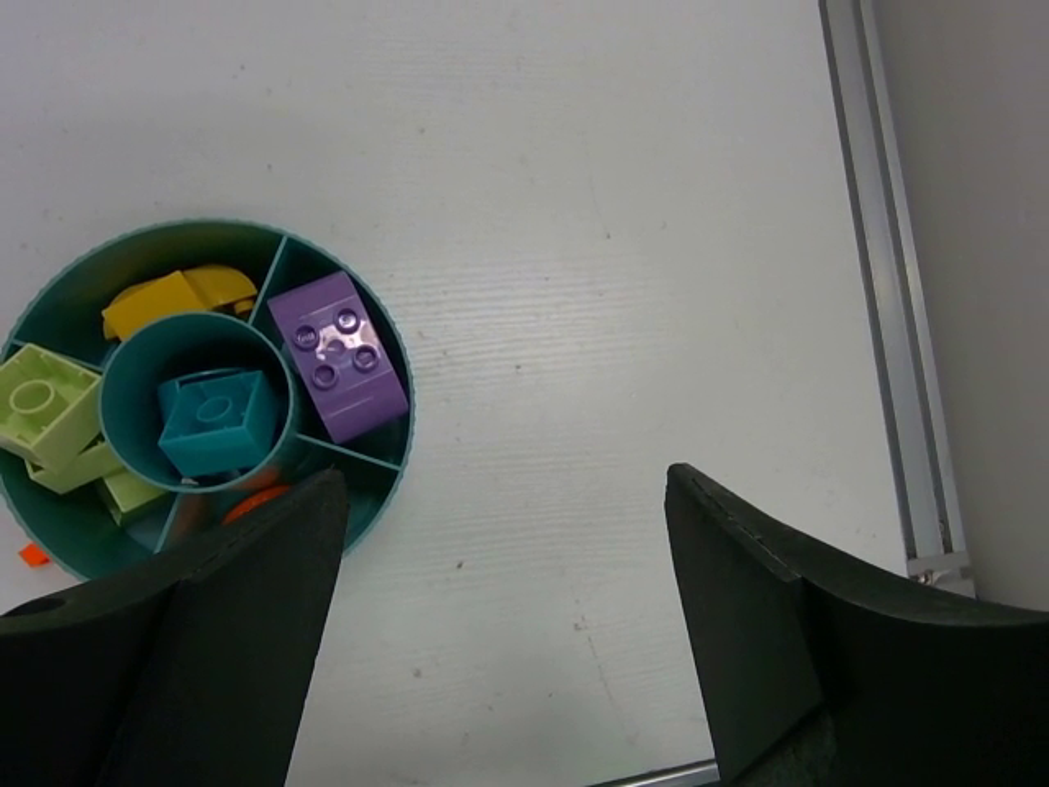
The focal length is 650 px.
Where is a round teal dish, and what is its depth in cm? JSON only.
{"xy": [74, 528], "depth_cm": 24.8}
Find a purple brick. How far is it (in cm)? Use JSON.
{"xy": [322, 320], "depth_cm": 24.0}
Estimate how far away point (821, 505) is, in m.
0.401
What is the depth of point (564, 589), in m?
0.358
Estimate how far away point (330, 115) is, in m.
0.360
